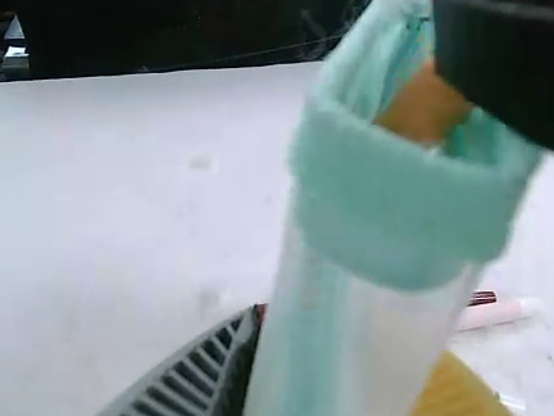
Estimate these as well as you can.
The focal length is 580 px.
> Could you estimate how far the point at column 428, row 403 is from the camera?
0.127 meters.
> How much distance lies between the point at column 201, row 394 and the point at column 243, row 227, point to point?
0.240 meters.
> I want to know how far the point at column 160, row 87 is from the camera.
0.456 meters.
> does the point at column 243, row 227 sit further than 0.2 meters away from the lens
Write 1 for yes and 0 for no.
1
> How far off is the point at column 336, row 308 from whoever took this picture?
0.113 meters.
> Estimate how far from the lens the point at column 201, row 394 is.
0.120 meters.
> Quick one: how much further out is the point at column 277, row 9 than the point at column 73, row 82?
0.168 meters.
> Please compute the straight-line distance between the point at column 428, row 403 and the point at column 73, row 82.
0.402 meters.
